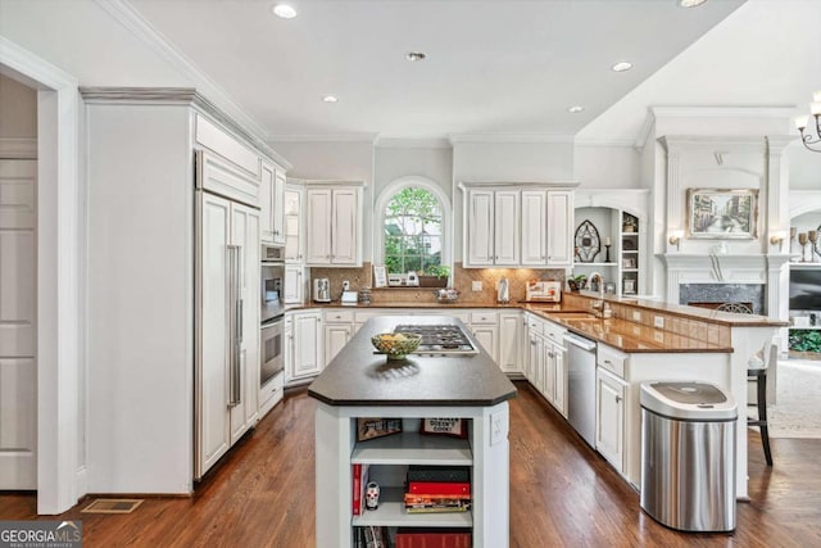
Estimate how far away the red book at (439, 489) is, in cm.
188.3
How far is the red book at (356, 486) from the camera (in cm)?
185.1
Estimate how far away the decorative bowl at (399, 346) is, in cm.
241.4
